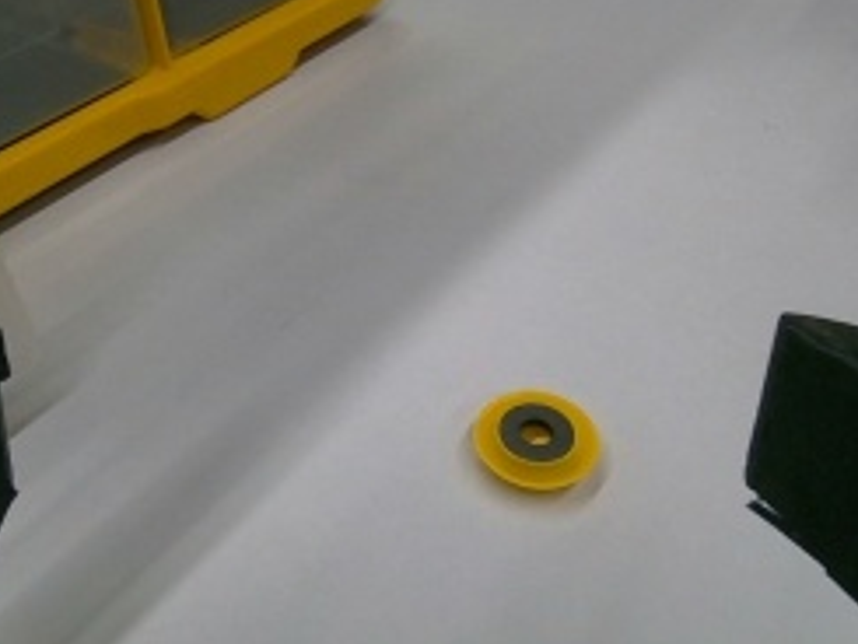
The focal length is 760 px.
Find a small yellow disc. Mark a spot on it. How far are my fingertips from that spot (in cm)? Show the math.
Where the fingertips would meet: pixel (390, 390), depth ~ 11.4 cm
Small yellow disc: pixel (541, 446), depth ~ 18.4 cm
Forward = object depth - fingertip depth = 18.4 - 11.4 = 7.0 cm
Right of the fingertips ~ 4.2 cm
Down from the fingertips ~ 1.8 cm
Total distance = sqrt(forward**2 + right**2 + down**2) = sqrt(7.0**2 + 4.2**2 + 1.8**2) = 8.4 cm
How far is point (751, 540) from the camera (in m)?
0.170
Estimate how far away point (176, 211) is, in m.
0.275
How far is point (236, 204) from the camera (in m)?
0.275
